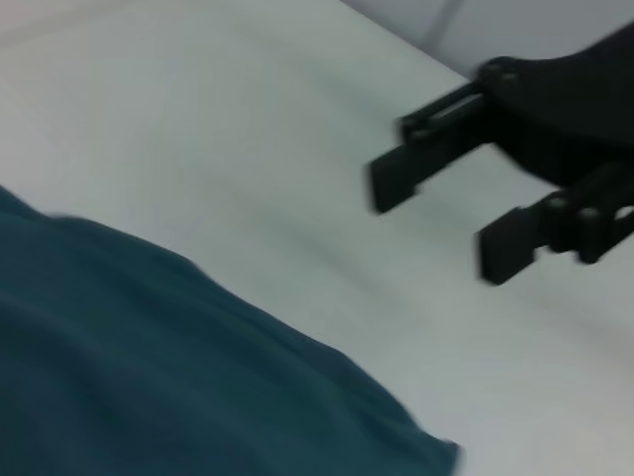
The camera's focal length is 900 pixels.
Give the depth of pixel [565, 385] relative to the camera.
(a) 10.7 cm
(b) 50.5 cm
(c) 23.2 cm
(b) 50.5 cm
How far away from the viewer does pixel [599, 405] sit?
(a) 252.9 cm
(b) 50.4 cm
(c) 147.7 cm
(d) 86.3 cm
(b) 50.4 cm
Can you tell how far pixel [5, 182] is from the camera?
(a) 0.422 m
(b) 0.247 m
(a) 0.422 m
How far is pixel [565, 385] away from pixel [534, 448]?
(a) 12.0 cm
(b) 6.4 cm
(b) 6.4 cm
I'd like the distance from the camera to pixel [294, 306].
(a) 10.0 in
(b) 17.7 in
(b) 17.7 in
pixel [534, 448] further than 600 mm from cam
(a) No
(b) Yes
(a) No
